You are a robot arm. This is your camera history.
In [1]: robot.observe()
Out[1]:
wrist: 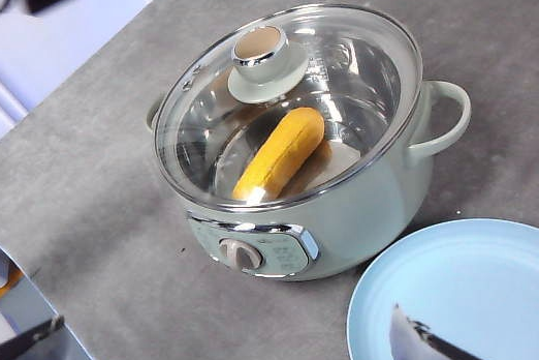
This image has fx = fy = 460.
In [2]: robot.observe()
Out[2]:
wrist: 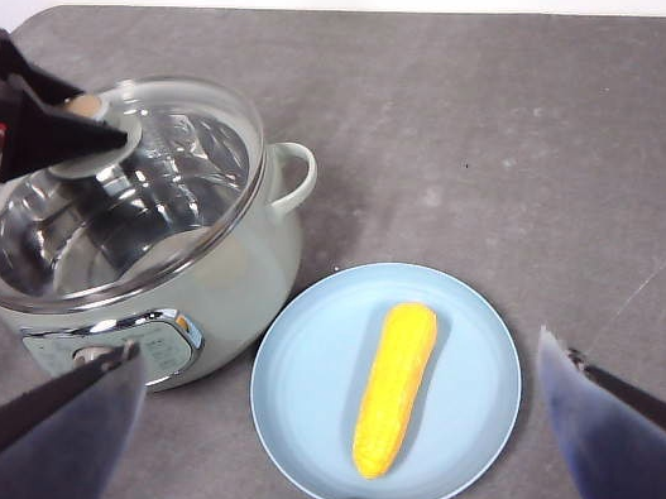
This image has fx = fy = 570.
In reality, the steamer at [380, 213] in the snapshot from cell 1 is 246 millimeters wide.
